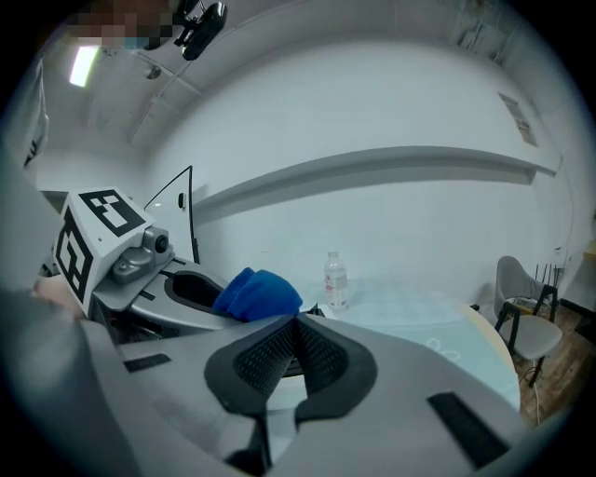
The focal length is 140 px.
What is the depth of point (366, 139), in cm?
63.0
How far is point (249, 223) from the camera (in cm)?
105.3
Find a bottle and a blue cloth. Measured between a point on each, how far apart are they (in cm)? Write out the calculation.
Bottle: pixel (336, 277), depth ≈ 48.2 cm
Blue cloth: pixel (259, 295), depth ≈ 10.8 cm
Difference in the image plane ≈ 18.7 cm
Depth difference = 48.2 - 10.8 = 37.4 cm
Straight-line distance = √(difference in the image plane² + depth difference²) = √(18.7² + 37.4²) = 41.8 cm
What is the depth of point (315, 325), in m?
0.085
